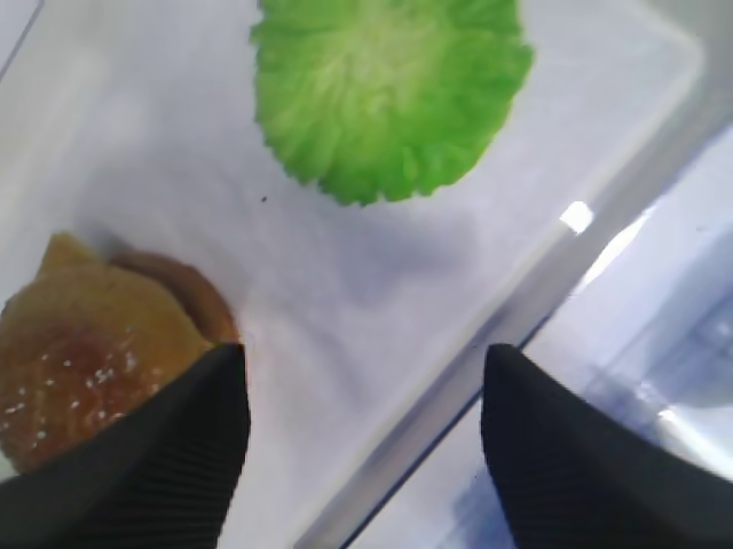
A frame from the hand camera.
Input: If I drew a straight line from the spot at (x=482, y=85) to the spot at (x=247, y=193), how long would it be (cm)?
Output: ~11.3 cm
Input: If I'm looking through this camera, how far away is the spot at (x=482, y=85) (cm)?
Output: ~22.6 cm
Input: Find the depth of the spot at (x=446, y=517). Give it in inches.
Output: ~9.8 in
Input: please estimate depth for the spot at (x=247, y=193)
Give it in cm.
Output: ~25.5 cm
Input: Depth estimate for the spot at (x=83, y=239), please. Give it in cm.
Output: ~27.7 cm
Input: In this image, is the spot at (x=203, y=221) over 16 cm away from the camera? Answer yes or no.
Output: Yes
